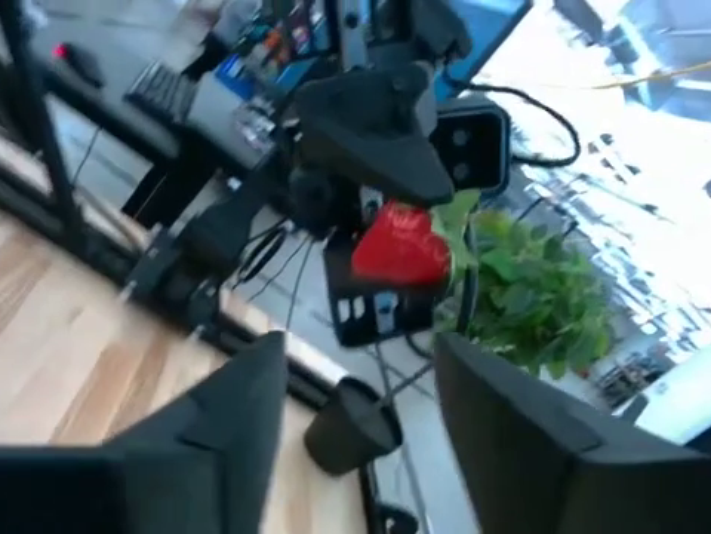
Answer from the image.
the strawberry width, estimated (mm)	30
